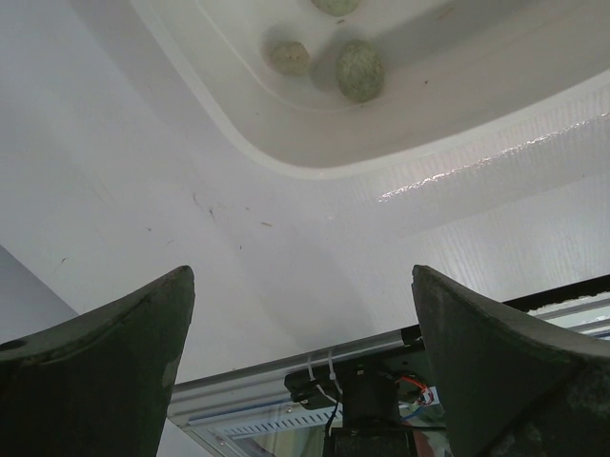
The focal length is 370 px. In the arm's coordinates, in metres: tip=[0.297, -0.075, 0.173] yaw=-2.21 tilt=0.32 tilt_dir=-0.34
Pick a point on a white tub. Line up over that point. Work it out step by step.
White tub: pixel (475, 67)
Going straight down, the gripper lands at: (324, 140)
Gap right in the image ≈ 0.095 m
Gap up in the image ≈ 0.056 m
Image right, in the arm's axes = (cos(yaw), sin(yaw)) = (cos(-2.21), sin(-2.21)) = (-0.597, -0.803)
Image up, in the arm's axes = (-sin(yaw), cos(yaw)) = (0.803, -0.597)
Move = gap right × image right + gap up × image up = 0.095 × (-0.597, -0.803) + 0.056 × (0.803, -0.597) = (-0.012, -0.110) m
Goal = tip + move = (0.297, -0.075) + (-0.012, -0.110) = (0.285, -0.185) m
Length of the move = √((-0.012)² + (-0.110)²) = 0.111 m
Lined up to begin with (within 0.02 m)? 0.111 ≥ 0.02, so no
